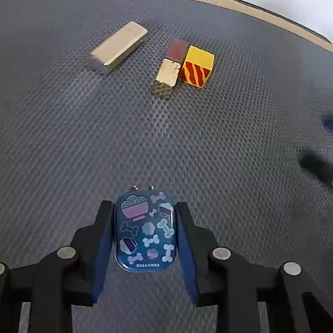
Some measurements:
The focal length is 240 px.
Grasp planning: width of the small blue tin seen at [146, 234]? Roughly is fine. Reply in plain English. Looks like 28 mm.
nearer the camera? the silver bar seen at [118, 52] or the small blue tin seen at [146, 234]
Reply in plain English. The small blue tin, by the look of it.
